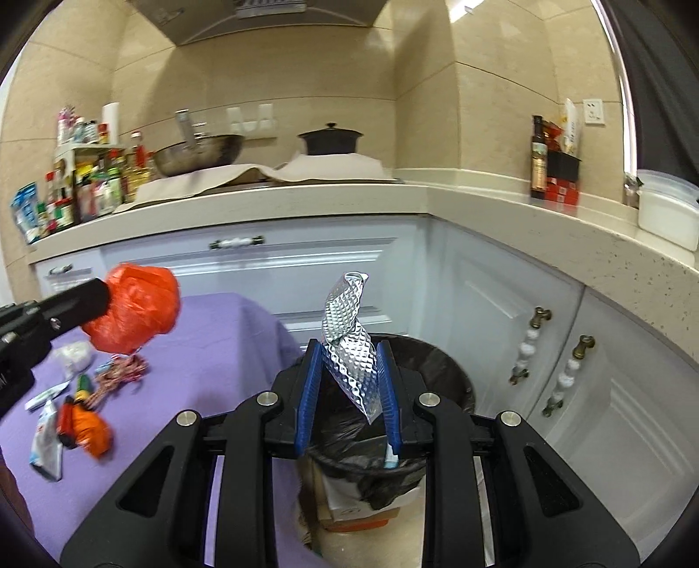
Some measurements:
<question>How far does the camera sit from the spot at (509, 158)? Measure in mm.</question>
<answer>Its depth is about 619 millimetres.</answer>
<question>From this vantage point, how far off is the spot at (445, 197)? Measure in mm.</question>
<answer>463 millimetres or so.</answer>
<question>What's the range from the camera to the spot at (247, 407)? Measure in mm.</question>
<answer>About 70 millimetres from the camera.</answer>
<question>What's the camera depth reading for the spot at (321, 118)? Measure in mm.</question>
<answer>The spot at (321, 118) sits about 937 millimetres away.</answer>
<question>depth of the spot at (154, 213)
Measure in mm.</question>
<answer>447 millimetres from the camera.</answer>
